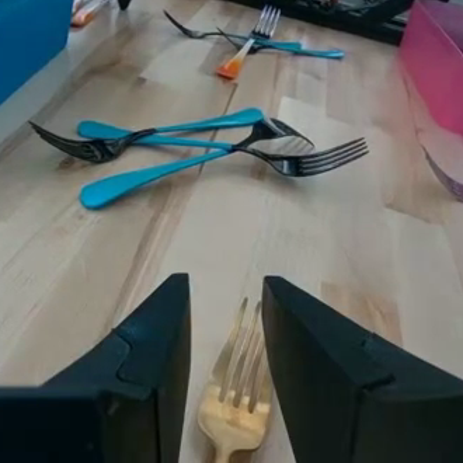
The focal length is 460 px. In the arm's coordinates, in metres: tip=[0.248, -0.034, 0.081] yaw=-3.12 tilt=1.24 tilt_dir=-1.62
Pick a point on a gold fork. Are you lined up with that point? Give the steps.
Gold fork: at (232, 379)
Going straight down, the gripper lands at: (162, 461)
Error right in the picture: about 0.030 m
Error up in the picture: about 0.035 m
Picture right, in the arm's axes = (cos(yaw), sin(yaw)) = (cos(-3.12), sin(-3.12)) = (-1.000, -0.022)
Picture up, in the arm's axes = (-sin(yaw), cos(yaw)) = (0.022, -1.000)
Move = error right * picture right + error up * picture up = 0.030 * (-1.000, -0.022) + 0.035 * (0.022, -1.000) = (-0.029, -0.036) m
Target = tip + move = (0.248, -0.034) + (-0.029, -0.036) = (0.219, -0.070) m
Length of the move = sqrt((-0.029)^2 + (-0.036)^2) = 0.046 m
Lined up (within 0.02 m)? 0.046 >= 0.02, so no
